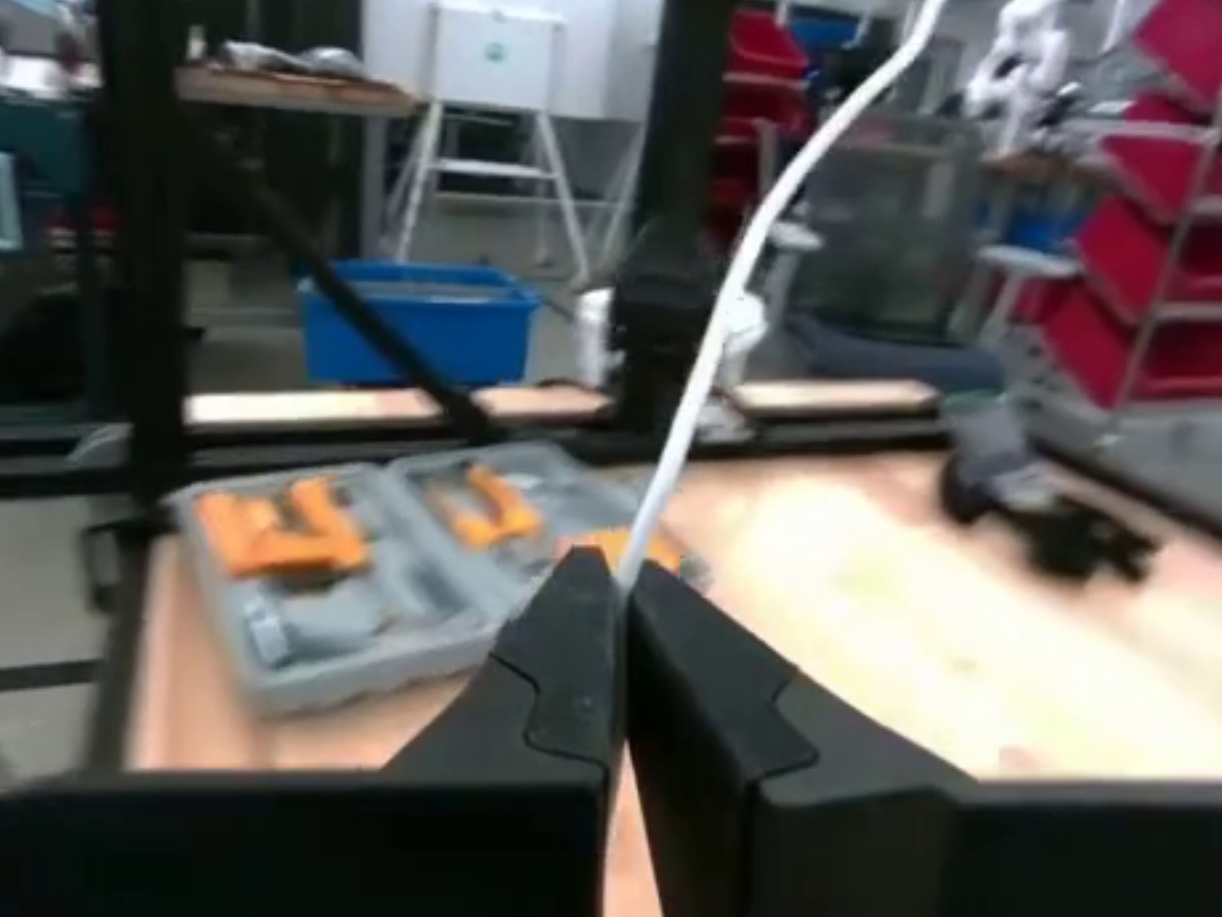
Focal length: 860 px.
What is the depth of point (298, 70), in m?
2.144
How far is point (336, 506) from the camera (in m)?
0.516
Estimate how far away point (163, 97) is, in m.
0.467
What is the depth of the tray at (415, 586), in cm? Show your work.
Physical size ≈ 12.9 cm
Edges: (212, 608), (454, 545)
Apparent size = √((454 − 212)² + (608 − 545)²) = 250 px
Depth = focal length × physical size / apparent size = 860 × 12.9 / 250 = 44.4 cm
